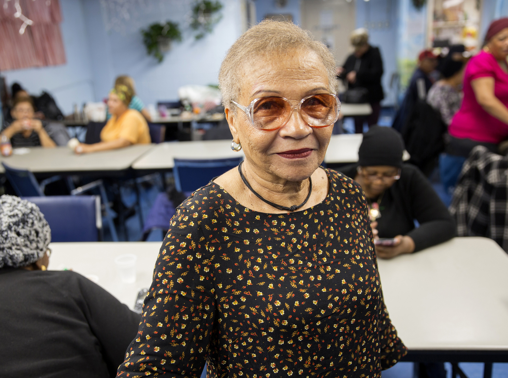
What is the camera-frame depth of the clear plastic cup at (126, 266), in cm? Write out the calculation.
Opposite edges: (127, 253), (127, 283)
Physical size across the view ≈ 12.0 cm
Size in pixels = 283 − 253 = 30 px
Focal length ≈ 380 px
Depth = focal length × physical size ÷ size in pixels = 380 × 12.0 ÷ 30 = 152.0 cm
